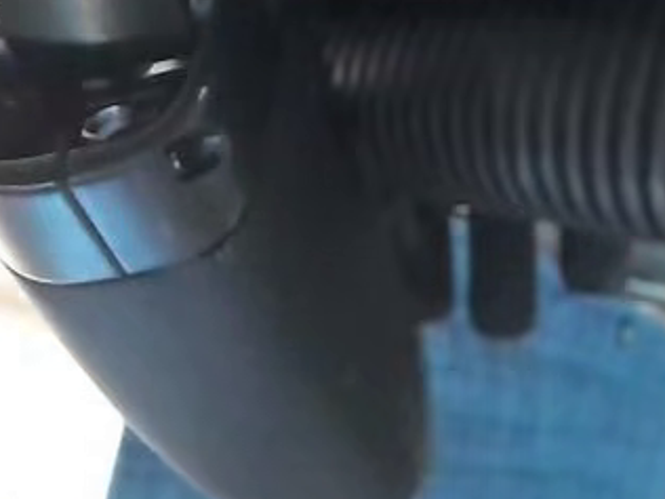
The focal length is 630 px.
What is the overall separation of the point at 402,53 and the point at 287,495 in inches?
2.29

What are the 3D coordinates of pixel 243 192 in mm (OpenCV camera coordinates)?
(-9, -6, 63)

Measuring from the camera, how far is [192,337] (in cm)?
7.0

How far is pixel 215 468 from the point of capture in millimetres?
83

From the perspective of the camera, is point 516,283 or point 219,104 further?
point 516,283

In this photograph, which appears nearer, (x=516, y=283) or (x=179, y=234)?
(x=179, y=234)

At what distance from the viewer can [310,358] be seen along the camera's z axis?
0.074 meters

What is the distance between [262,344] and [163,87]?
28 mm

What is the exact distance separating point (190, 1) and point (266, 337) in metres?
0.035

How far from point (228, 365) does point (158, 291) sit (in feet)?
0.039

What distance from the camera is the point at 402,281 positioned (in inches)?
3.30

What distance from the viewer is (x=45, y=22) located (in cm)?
6.2

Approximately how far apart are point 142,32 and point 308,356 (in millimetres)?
38

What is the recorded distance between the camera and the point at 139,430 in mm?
82

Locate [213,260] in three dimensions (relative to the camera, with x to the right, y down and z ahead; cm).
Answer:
(-1.2, 0.1, 6.5)

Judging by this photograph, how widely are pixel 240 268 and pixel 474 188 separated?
1.04 inches

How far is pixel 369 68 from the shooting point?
70 millimetres

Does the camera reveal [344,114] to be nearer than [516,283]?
Yes

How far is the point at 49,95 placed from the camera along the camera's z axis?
0.063 m

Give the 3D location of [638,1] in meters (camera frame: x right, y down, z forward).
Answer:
(0.030, -0.025, 0.059)

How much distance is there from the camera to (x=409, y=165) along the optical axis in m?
0.071
